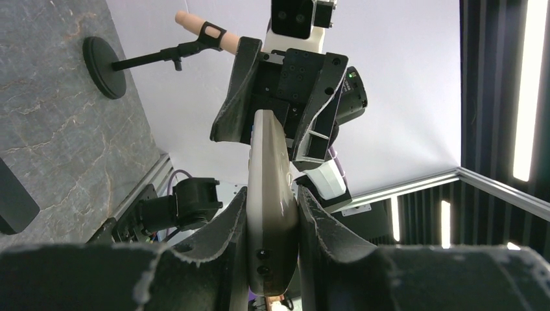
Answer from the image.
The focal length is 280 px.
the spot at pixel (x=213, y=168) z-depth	0.84 m.
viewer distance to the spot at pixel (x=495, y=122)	2.00 m.
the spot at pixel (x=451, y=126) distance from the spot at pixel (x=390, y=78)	0.28 m.
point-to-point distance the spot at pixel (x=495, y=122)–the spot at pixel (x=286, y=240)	2.47 m.
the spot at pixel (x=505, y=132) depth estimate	1.97 m.
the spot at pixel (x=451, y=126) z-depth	0.90 m.
